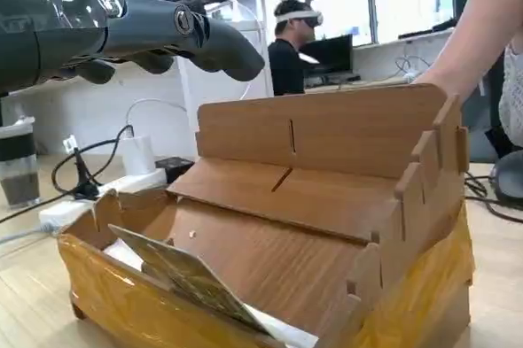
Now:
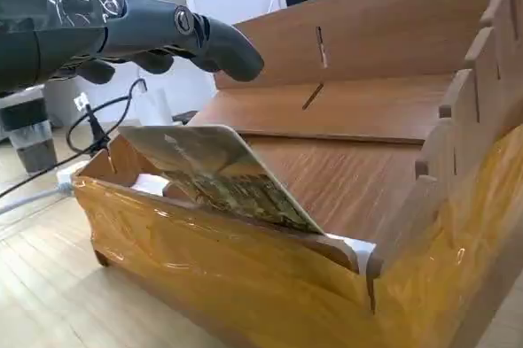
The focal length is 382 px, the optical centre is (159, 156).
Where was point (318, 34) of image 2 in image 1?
[290, 125]
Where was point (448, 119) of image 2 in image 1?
[376, 244]
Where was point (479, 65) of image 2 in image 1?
[406, 196]
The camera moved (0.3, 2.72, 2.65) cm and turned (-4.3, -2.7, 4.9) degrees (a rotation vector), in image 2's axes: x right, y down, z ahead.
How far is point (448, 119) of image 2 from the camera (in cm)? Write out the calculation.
In image 1: (376, 244)
Lens distortion: small
Without the rotation = (376, 244) rotated by (4.3, 2.7, -4.9) degrees = (403, 197)
Shift in y = 197 - 119 = 78 px
Pixels from centre = 197 - 156 = 41 px
Depth = (focal length * move down - pixels from centre * move ahead) / shift = (382 * 2.72 - 41 * 2.65) / 78 = (1039.04 - 108.65) / 78 = 930.39 / 78 = 11.9 cm
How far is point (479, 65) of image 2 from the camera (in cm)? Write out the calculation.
In image 1: (406, 196)
Lens distortion: small
Without the rotation = (406, 196) rotated by (4.3, 2.7, -4.9) degrees = (433, 145)
Shift in y = 145 - 65 = 80 px
Pixels from centre = 145 - 156 = -11 px
Depth = (focal length * move down - pixels from centre * move ahead) / shift = (382 * 2.72 - (-11) * 2.65) / 80 = (1039.04 - (-29.15)) / 80 = 1068.19 / 80 = 13.4 cm
